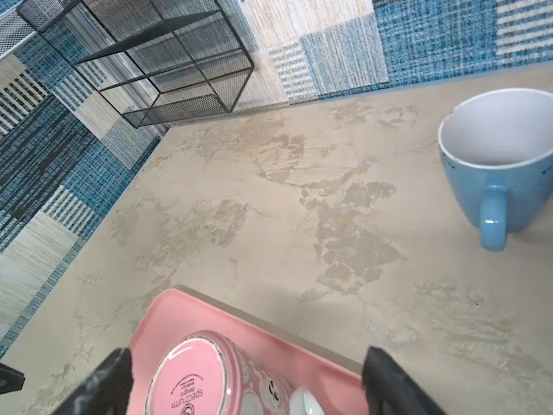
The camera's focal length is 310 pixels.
Which of the blue mug near (506,137) and the pink mug near (218,401) is the more distant one from the gripper's fingertips?
(A) the blue mug
(B) the pink mug
(A) the blue mug
To bring the pink mug near (218,401) to the handle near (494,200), should the robot move it toward the left or the right side of the image?
(A) right
(B) left
(A) right
Picture-wise, is the handle up or down from the pink mug near (218,401)?
(A) up
(B) down
(A) up
